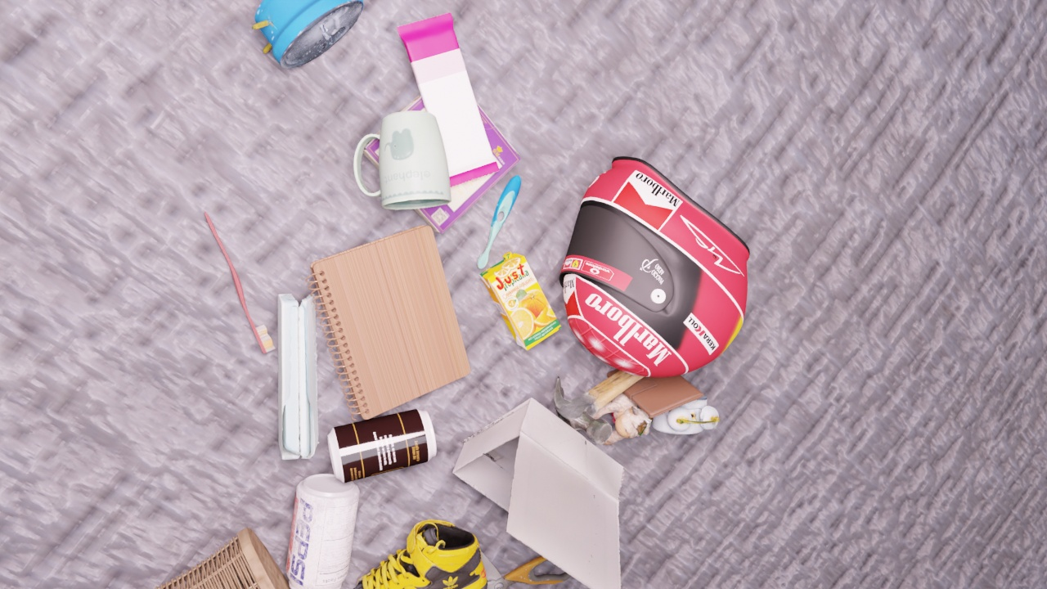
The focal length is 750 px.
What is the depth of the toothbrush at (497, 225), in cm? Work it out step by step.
Edges: (518, 175), (477, 267)
Actual size across the view ≈ 13.4 cm
Apparent size = sqrt((518 - 477)^2 + (267 - 175)^2) = 101 px
Depth = focal length * actual size / apparent size = 750 * 13.4 / 101 = 99.5 cm
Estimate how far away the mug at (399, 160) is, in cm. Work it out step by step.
Edges: (403, 110), (403, 209)
Actual size across the view ≈ 11.6 cm
Apparent size = 209 - 110 = 99 px
Depth = focal length * actual size / apparent size = 750 * 11.6 / 99 = 87.9 cm
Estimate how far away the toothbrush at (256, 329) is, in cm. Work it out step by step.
Edges: (203, 214), (271, 351)
Actual size across the view ≈ 18.4 cm
Apparent size = sqrt((271 - 203)^2 + (351 - 214)^2) = 153 px
Depth = focal length * actual size / apparent size = 750 * 18.4 / 153 = 90.2 cm
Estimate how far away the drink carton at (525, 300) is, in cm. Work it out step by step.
Edges: (500, 260), (543, 341)
Actual size across the view ≈ 12.4 cm
Apparent size = sqrt((543 - 500)^2 + (341 - 260)^2) = 92 px
Depth = focal length * actual size / apparent size = 750 * 12.4 / 92 = 101.1 cm
